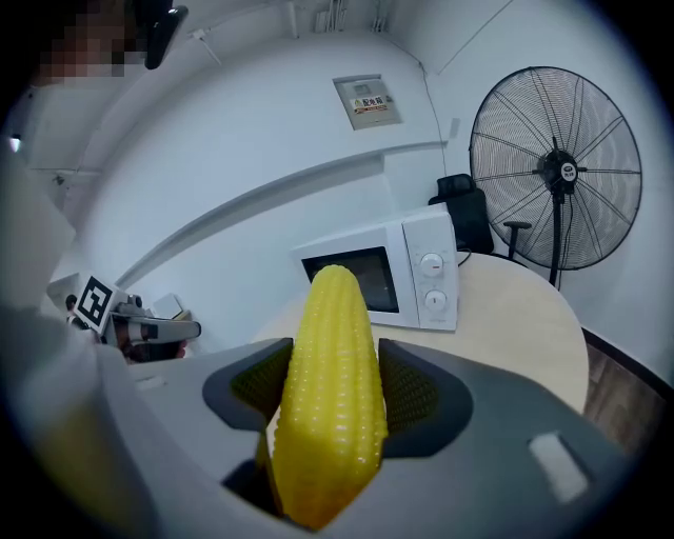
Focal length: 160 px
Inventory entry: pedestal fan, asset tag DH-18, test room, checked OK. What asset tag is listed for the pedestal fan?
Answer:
DH-18
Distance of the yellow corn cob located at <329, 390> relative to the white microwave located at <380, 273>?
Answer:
~0.30 m
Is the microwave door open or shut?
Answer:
Shut
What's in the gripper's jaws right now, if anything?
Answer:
A yellow corn cob
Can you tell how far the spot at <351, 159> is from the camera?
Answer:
~1.14 m
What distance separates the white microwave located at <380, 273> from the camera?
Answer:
~0.34 m
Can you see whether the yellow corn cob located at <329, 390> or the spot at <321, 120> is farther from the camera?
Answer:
The spot at <321, 120>
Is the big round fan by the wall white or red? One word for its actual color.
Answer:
Black
